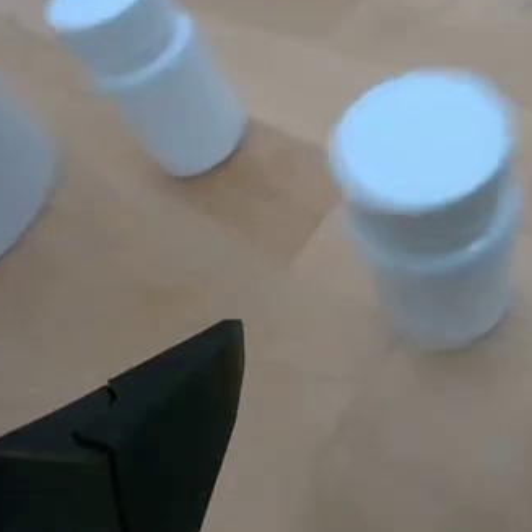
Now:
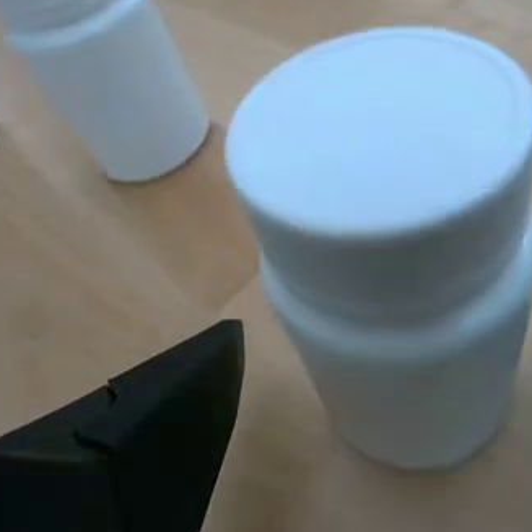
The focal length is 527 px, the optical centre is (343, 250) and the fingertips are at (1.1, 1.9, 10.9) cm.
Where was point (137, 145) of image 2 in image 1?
[191, 148]
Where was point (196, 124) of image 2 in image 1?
[237, 123]
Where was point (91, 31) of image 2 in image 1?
[159, 72]
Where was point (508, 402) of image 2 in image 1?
[507, 299]
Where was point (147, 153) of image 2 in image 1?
[199, 152]
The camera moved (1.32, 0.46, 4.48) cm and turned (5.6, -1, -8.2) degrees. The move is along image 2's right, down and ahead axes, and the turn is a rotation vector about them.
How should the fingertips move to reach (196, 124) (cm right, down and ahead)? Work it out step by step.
Same point in image 1: (237, 123)
Lens distortion: small
Without the rotation = (237, 123) rotated by (-5.6, 1, 8.2) degrees = (264, 164)
Shift in x = 264 - 196 = 68 px
Pixels from centre = 264 - 343 = -79 px
Depth = (focal length × move right - pixels from centre × move ahead) / shift = (527 × 1.32 - (-79) × 4.48) / 68 = (695.64 - (-353.92)) / 68 = 1049.56 / 68 = 15.4 cm
Right of the camera = (x - centre x) × depth / focal length = (196 - 343) × 15.4 / 527 = -4.3 cm
Down from the camera = (y - centre y) × depth / focal length = (124 - 250) × 15.4 / 527 = -3.7 cm
Offset = (right, down, depth) - fingertips = (-4.3, -3.7, 15.4) - (1.1, 1.9, 10.9) = (-5.4, -5.6, 4.5) cm
Between the fingers? no
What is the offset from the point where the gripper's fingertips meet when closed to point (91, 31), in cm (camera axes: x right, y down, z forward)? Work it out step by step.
Same point in image 1: (159, 72)
Lens distortion: small
Without the rotation = (159, 72) rotated by (-5.6, 1, 8.2) degrees = (197, 106)
Shift in x = 197 - 91 = 106 px
Pixels from centre = 197 - 343 = -146 px
Depth = (focal length × move right - pixels from centre × move ahead) / shift = (527 × 1.32 - (-146) × 4.48) / 106 = (695.64 - (-654.08)) / 106 = 1349.72 / 106 = 12.7 cm
Right of the camera = (x - centre x) × depth / focal length = (91 - 343) × 12.7 / 527 = -6.1 cm
Down from the camera = (y - centre y) × depth / focal length = (31 - 250) × 12.7 / 527 = -5.3 cm
Offset = (right, down, depth) - fingertips = (-6.1, -5.3, 12.7) - (1.1, 1.9, 10.9) = (-7.2, -7.2, 1.8) cm
Between the fingers? no
